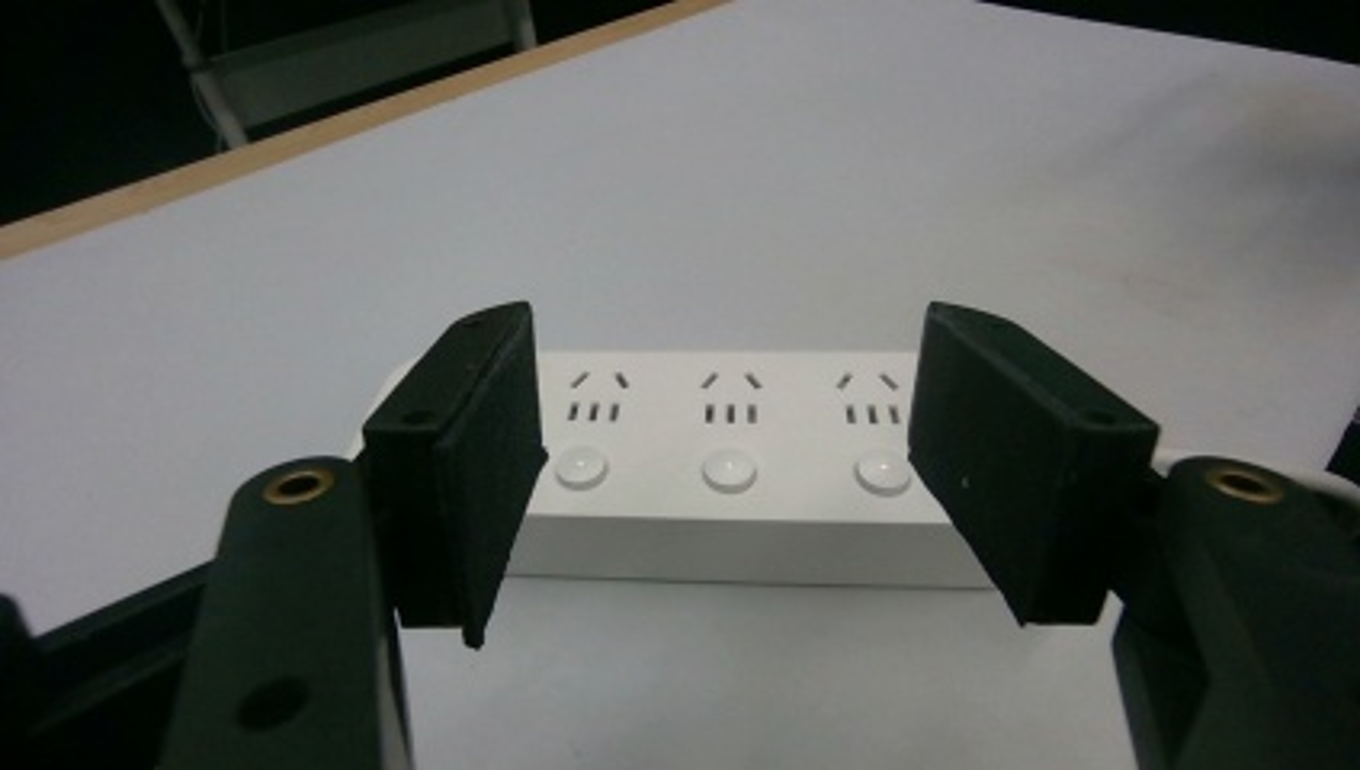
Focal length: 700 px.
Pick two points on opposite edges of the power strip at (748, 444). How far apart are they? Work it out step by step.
Actual size: about 7.3 cm
Edges: (748, 354), (748, 582)
Apparent size = 582 - 354 = 228 px
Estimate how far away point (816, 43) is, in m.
0.54
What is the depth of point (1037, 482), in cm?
8.0
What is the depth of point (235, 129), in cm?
142.8
